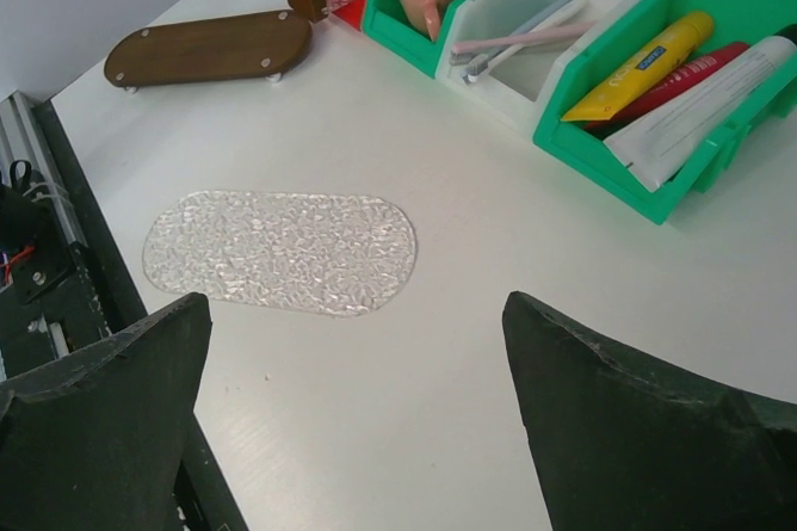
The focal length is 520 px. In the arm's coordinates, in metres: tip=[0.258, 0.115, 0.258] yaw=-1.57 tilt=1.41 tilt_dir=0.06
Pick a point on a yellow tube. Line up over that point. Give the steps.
Yellow tube: at (686, 35)
Where the gripper would land: (480, 434)
Offset right in the picture ~ 0.198 m
Offset up in the picture ~ 0.282 m
Picture right, in the arm's axes = (cos(yaw), sin(yaw)) = (cos(-1.57), sin(-1.57)) = (0.001, -1.000)
Picture up, in the arm's axes = (-sin(yaw), cos(yaw)) = (1.000, 0.001)
Move = offset right * picture right + offset up * picture up = 0.198 * (0.001, -1.000) + 0.282 * (1.000, 0.001) = (0.282, -0.198) m
Goal = tip + move = (0.258, 0.115) + (0.282, -0.198) = (0.540, -0.083) m
Length of the move = sqrt(0.282**2 + (-0.198)**2) = 0.345 m
Lined up already (within 0.02 m)? 0.345 >= 0.02, so no
